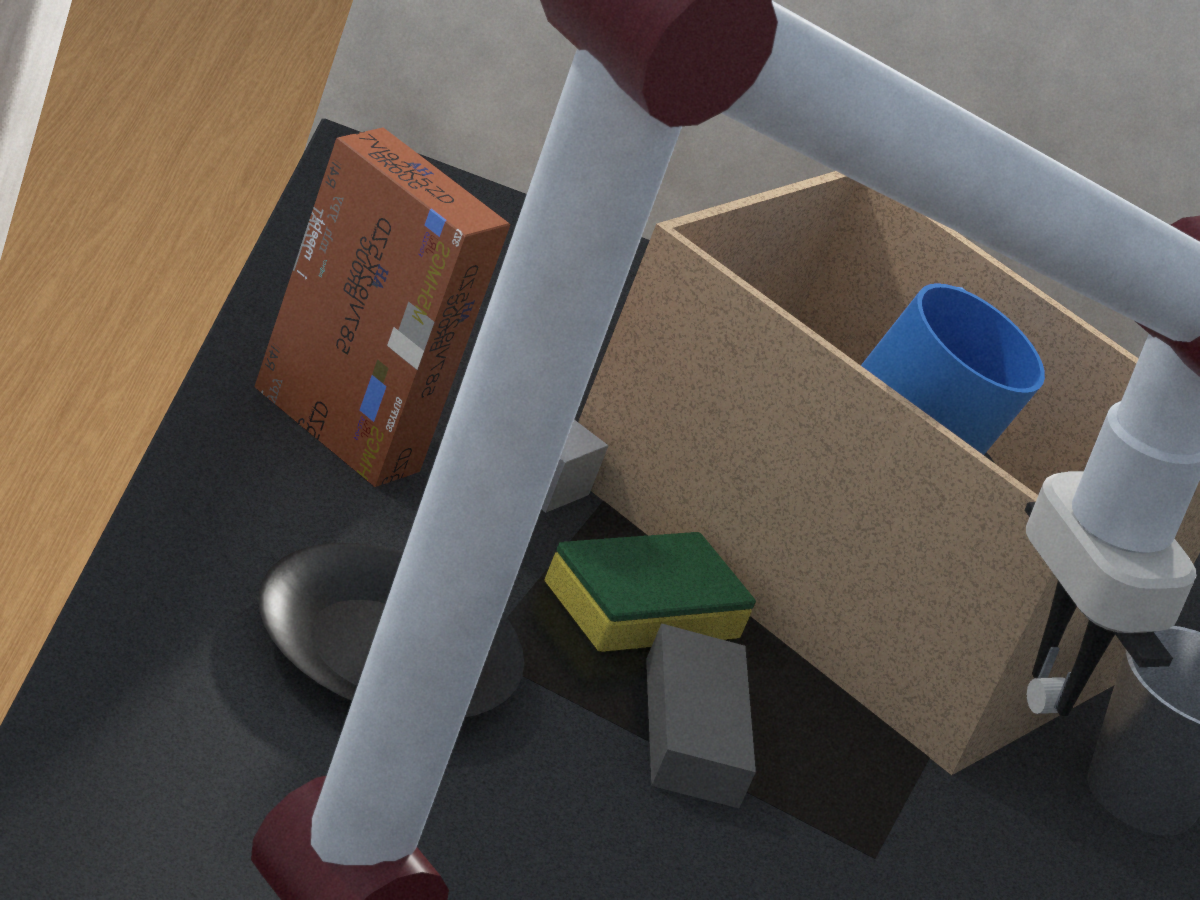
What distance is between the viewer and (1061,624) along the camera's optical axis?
5.537 feet

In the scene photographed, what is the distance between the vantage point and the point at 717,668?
5.873ft

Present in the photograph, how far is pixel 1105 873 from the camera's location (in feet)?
5.897

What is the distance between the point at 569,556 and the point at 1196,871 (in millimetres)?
382

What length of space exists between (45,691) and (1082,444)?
25.58 inches

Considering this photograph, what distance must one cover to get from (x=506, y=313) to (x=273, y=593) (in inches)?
20.22

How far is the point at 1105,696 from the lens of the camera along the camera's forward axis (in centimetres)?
194.3

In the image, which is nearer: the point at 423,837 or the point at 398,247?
the point at 423,837

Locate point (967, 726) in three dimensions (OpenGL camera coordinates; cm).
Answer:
(19.8, -14.9, -181.1)

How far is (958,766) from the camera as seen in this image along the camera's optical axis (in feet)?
5.989

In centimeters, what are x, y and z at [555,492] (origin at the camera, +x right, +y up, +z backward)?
(-2.5, -2.4, -190.1)

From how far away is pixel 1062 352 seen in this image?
194.8 cm

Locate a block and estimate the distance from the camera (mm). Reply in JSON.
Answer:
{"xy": [699, 716], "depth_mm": 1748}

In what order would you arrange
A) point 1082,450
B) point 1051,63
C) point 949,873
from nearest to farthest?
point 949,873 < point 1082,450 < point 1051,63

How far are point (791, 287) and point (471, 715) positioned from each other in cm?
44.3

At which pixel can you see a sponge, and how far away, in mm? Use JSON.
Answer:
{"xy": [648, 589], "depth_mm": 1825}

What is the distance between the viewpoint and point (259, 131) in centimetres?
378.5

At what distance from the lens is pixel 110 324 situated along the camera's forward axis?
3354mm

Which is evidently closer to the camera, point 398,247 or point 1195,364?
point 1195,364
